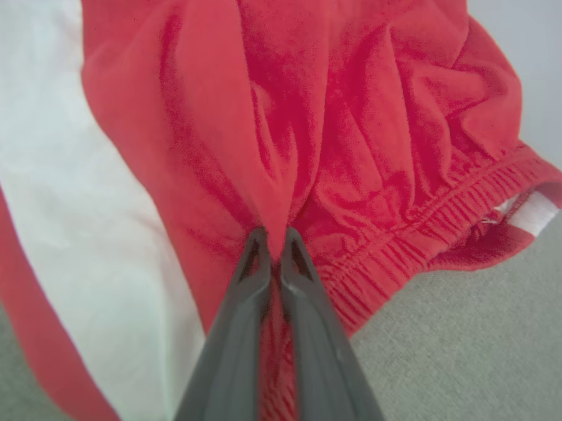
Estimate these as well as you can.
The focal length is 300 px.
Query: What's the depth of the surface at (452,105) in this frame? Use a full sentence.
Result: The surface at (452,105) lies at roughly 155mm from the camera.
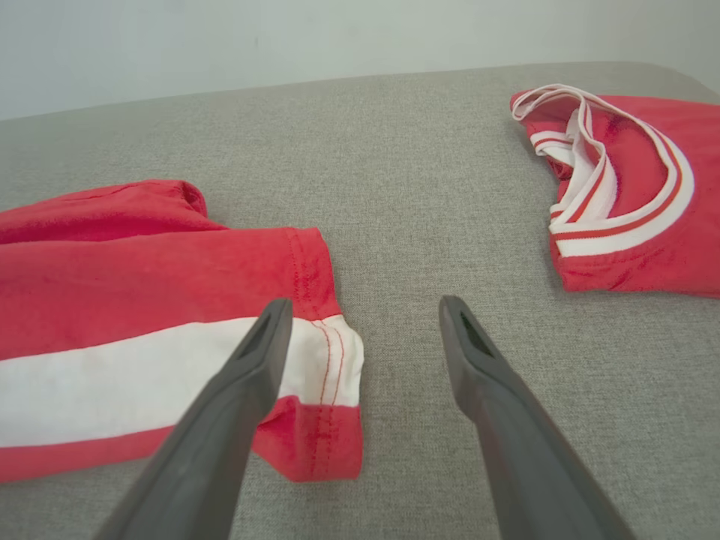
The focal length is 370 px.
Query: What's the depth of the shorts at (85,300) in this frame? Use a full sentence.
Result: The shorts at (85,300) lies at roughly 156mm from the camera.
